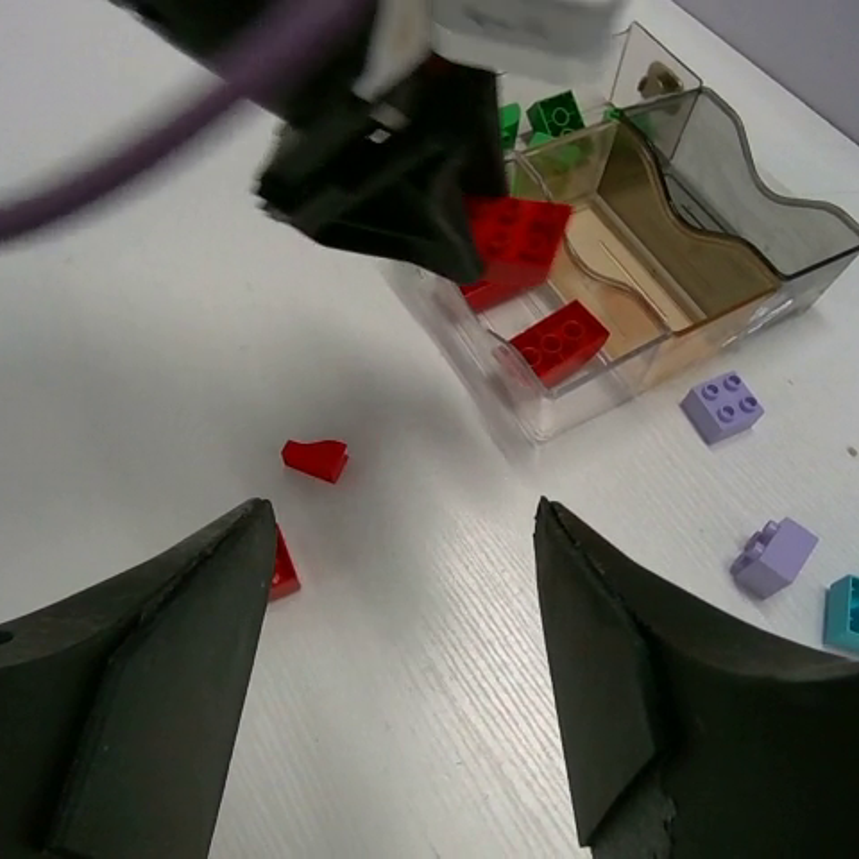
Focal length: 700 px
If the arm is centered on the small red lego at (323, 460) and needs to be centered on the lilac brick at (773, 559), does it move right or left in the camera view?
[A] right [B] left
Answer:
A
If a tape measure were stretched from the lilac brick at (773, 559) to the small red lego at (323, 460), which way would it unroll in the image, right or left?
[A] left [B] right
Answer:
A
